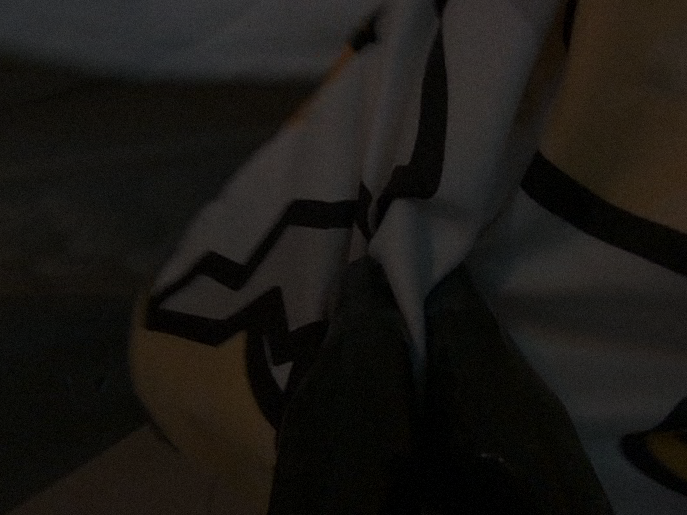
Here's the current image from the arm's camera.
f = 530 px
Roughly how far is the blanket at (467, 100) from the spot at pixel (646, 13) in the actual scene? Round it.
3 cm.
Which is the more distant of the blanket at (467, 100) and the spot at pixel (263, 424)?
The spot at pixel (263, 424).
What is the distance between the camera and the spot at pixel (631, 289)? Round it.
8 cm.
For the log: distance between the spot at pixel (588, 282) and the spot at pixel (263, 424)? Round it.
6 cm.
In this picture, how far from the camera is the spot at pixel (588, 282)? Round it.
9 cm.
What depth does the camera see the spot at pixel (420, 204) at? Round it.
8 cm.
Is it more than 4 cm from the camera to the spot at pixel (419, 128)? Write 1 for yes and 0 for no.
1
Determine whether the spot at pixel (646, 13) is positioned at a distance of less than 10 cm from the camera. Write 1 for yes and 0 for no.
1
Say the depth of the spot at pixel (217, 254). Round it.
12 cm.
